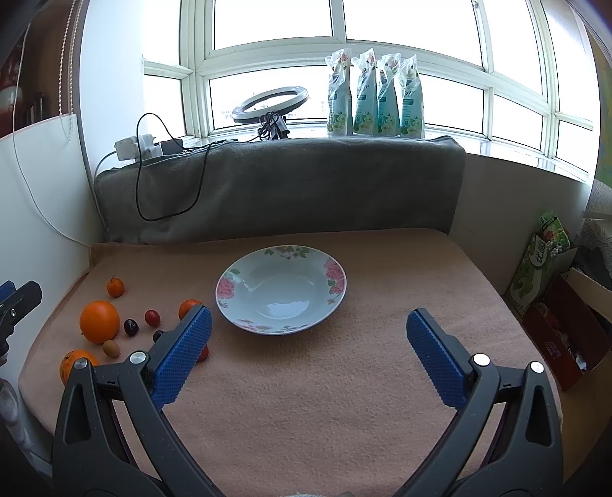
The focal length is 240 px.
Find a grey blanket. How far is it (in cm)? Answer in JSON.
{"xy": [291, 184], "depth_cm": 39.3}
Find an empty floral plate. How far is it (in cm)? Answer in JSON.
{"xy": [229, 284], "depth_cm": 32.6}
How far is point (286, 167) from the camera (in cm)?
37.9
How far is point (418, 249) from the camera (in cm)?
39.9
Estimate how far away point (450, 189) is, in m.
0.397
